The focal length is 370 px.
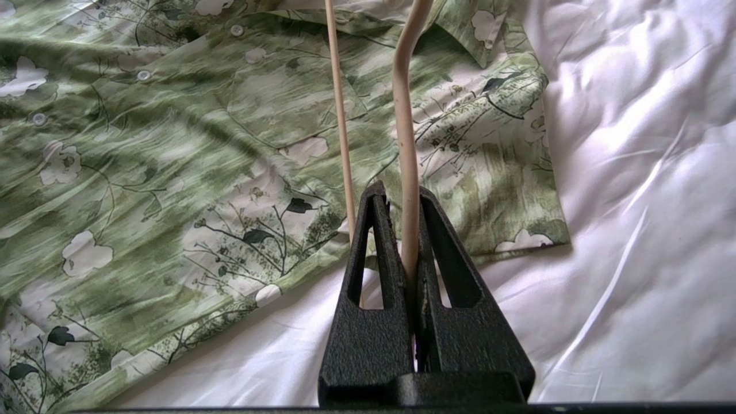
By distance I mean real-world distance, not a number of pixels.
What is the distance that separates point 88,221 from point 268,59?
224 millimetres

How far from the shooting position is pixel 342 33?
375mm

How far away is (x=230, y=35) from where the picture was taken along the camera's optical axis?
1.234 feet

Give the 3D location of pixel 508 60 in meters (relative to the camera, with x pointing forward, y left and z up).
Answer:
(0.351, -0.131, 0.141)

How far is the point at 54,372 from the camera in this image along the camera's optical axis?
28.8cm

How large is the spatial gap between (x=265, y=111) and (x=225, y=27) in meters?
0.108

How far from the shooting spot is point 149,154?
34.3 centimetres

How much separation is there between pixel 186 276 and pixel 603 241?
1.139 feet

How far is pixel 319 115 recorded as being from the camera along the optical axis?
1.151ft

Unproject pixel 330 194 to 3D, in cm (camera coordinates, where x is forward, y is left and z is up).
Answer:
(31.6, 3.4, 1.1)

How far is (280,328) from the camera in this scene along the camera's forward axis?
294 millimetres

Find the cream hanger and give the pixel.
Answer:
(405, 126)

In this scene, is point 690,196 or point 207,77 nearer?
point 690,196

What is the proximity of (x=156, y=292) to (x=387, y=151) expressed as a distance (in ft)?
0.752

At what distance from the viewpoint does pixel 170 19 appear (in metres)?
0.387

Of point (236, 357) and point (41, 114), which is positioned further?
point (41, 114)

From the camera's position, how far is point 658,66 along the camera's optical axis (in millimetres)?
351

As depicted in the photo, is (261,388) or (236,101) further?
(236,101)
